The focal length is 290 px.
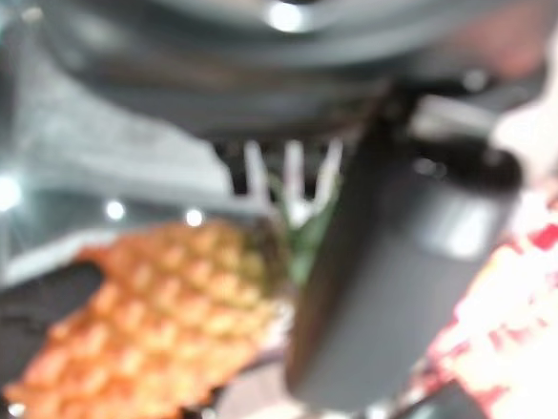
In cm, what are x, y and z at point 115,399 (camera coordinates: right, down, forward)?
(-6.7, 7.8, 11.9)

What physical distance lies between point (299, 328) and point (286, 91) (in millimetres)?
67

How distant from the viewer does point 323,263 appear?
0.227 ft

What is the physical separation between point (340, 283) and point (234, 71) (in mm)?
46

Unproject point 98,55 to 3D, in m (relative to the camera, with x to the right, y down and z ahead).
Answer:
(-0.027, -0.023, 0.046)

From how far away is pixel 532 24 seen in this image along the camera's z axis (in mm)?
37

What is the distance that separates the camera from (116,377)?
11.8cm

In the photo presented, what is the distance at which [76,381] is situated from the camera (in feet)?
0.38

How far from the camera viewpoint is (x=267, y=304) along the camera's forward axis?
5.93 inches

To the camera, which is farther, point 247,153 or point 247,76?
point 247,153

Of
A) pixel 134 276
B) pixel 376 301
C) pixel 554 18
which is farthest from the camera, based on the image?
pixel 134 276

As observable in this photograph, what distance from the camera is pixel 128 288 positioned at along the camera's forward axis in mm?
125

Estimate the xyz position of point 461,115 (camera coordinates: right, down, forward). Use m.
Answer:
(0.030, -0.016, 0.047)

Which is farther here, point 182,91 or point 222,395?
point 222,395

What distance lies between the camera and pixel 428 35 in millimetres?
38

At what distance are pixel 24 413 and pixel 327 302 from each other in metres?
0.14

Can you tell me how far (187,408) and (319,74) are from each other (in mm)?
183

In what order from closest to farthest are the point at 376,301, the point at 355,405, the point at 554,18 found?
1. the point at 554,18
2. the point at 376,301
3. the point at 355,405

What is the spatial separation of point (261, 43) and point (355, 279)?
4.5 cm

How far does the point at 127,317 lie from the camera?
120mm

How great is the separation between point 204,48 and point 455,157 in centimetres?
4.2

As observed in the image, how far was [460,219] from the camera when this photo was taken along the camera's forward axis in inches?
1.75
